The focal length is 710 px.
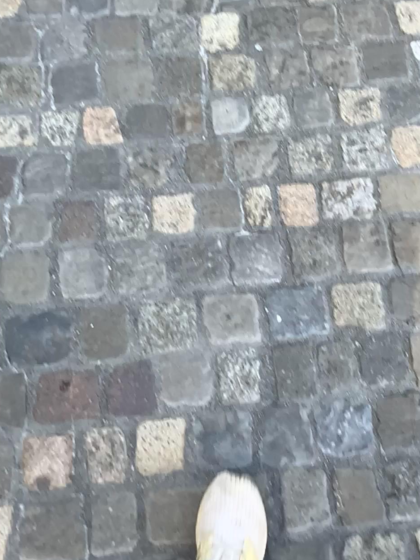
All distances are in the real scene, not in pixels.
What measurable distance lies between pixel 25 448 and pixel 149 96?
0.71 metres

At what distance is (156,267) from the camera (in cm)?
131

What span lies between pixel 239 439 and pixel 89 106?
71 cm

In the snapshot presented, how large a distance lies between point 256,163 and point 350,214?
8.2 inches

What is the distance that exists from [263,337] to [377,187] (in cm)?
38

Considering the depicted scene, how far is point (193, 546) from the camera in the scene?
3.82 feet

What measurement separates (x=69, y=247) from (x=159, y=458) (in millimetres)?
414

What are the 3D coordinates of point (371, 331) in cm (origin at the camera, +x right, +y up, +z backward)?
(29, -9, -128)

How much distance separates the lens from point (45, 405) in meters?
1.23

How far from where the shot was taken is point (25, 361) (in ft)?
4.11

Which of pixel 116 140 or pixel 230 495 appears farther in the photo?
pixel 116 140

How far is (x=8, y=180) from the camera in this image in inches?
53.2

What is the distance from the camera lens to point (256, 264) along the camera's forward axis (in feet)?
4.33

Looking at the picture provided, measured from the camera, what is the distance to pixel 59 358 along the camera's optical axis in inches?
49.5

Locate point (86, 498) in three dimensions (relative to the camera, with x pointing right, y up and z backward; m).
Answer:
(-0.20, -0.36, -1.18)

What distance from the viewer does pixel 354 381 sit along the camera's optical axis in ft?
4.11

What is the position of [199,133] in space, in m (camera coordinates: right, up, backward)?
(-0.02, 0.29, -1.40)

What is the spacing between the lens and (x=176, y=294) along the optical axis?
1.30m

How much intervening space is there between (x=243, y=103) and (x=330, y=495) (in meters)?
0.76
